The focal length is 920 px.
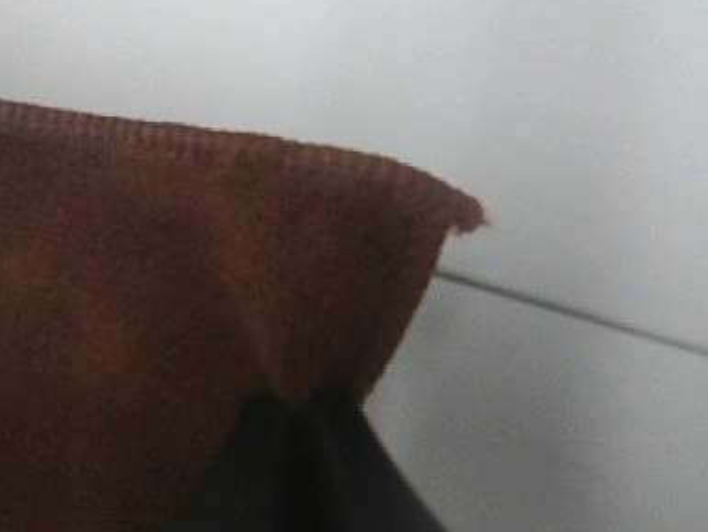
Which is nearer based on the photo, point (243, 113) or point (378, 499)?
point (378, 499)

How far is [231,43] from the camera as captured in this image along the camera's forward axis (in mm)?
226

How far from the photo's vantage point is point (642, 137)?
0.821 ft

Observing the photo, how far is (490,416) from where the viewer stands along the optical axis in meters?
0.218

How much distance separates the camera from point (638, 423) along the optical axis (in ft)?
0.745

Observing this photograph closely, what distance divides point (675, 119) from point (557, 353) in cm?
7.7

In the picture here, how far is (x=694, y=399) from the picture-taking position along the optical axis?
0.232m

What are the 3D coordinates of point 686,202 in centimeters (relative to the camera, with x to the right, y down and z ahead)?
(8.6, -1.7, 24.8)

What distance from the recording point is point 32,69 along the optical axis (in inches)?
8.29

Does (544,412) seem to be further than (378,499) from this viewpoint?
Yes

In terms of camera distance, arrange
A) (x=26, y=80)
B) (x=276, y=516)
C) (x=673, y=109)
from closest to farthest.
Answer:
1. (x=276, y=516)
2. (x=26, y=80)
3. (x=673, y=109)

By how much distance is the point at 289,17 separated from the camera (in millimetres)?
232

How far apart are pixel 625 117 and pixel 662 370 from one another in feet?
0.221

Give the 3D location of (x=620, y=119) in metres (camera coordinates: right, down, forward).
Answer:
(0.070, -0.039, 0.250)

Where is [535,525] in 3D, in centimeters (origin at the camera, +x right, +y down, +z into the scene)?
(4.0, 5.8, 21.4)

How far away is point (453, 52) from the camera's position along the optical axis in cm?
24.2

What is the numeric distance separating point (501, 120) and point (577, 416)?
76 mm

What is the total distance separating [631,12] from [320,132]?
9.9 centimetres

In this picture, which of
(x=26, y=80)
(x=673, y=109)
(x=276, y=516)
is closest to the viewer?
(x=276, y=516)

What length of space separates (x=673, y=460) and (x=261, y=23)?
0.145 metres

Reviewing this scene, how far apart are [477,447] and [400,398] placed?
0.021 meters

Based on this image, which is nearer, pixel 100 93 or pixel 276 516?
pixel 276 516

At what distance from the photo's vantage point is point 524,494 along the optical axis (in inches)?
8.46
